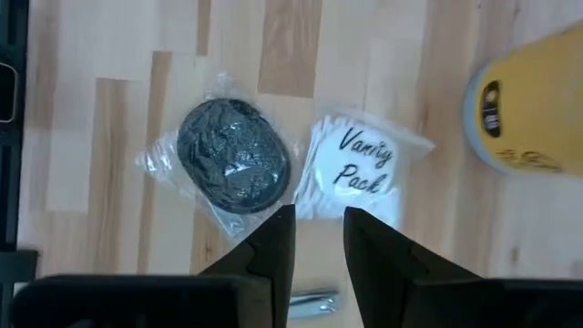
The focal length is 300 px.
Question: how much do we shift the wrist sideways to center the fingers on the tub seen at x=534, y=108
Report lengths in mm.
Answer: Close to 135 mm to the right.

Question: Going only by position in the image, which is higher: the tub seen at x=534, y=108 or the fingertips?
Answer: The tub seen at x=534, y=108 is higher in the image.

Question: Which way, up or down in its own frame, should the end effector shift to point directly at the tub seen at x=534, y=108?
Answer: In the tool frame, pointing straight at the tub seen at x=534, y=108 requires the gripper to move up.

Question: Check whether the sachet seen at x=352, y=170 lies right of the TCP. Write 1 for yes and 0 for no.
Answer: 1

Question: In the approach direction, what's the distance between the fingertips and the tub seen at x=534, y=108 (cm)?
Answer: 8.2 cm more.

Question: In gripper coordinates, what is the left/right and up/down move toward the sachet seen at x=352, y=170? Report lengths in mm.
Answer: Move the gripper 34 mm to the right and 26 mm down.

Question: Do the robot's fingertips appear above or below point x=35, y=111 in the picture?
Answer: In the picture, the robot's fingertips are below point x=35, y=111.

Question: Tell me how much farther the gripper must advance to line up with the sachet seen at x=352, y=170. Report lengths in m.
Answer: 0.110 m ahead.

